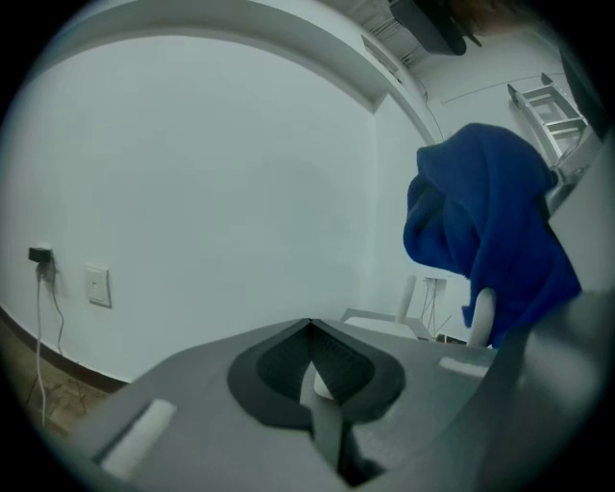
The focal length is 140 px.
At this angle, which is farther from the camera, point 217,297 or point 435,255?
point 217,297

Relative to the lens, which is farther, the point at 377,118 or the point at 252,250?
the point at 377,118

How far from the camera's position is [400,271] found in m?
0.578

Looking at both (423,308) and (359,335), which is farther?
(423,308)

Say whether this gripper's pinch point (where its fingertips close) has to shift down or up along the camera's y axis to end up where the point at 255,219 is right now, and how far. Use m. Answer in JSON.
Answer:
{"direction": "up", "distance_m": 0.119}

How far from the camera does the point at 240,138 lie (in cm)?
30.7

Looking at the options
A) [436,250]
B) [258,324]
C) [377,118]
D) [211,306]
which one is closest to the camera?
[436,250]

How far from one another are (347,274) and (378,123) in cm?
78.3

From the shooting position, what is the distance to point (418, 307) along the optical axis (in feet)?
1.991

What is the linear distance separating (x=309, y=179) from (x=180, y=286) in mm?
436

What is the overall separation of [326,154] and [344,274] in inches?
16.36

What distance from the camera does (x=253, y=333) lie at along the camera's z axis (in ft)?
0.257

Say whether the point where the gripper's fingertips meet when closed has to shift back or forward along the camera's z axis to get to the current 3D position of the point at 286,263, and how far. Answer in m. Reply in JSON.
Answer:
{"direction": "forward", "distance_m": 0.268}

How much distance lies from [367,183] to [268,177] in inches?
15.95

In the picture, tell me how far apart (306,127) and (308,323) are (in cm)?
54.4

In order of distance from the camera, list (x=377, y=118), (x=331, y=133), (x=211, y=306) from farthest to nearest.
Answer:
(x=377, y=118)
(x=331, y=133)
(x=211, y=306)

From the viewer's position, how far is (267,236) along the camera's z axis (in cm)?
35.2

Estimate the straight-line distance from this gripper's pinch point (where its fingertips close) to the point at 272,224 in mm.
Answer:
288

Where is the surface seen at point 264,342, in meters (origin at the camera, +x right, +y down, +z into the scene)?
(-0.023, 0.052, 0.068)

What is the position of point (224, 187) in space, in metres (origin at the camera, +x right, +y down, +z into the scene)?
(-0.195, -0.137, 0.297)

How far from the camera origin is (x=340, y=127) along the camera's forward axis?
1.564ft

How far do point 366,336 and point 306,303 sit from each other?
35.7cm

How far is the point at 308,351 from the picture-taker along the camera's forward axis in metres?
0.100

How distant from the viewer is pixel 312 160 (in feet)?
1.361

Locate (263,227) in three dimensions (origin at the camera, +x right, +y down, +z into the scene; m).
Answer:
(-0.109, -0.047, 0.347)

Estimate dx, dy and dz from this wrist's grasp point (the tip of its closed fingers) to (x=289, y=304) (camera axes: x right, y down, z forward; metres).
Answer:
(-0.059, 0.106, 0.272)

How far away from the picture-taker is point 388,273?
0.553 m
